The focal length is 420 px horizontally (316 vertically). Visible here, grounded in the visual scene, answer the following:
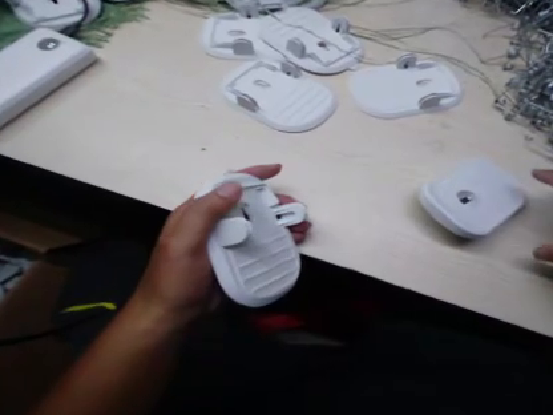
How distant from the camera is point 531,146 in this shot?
40.0 centimetres

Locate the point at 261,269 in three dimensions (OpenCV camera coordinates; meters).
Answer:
(-0.008, 0.056, 0.316)

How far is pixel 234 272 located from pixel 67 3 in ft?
1.432

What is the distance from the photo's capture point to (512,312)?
36.2 centimetres

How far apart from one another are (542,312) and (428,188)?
17.5 cm

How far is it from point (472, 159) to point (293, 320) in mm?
697

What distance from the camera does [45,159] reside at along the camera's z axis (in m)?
0.439

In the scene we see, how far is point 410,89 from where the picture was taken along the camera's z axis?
0.421 metres

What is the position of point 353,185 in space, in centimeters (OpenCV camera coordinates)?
(7.5, -2.8, 40.0)

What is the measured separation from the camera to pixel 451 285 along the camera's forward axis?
1.217ft

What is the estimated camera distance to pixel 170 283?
0.289 m

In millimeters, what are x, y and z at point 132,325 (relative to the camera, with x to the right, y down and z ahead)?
(-86, 93, 298)

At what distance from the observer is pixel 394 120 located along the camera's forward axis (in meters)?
0.417

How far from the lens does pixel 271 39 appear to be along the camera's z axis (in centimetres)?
44.6

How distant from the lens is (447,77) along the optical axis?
42.5 centimetres

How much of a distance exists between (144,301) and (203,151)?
0.196 m
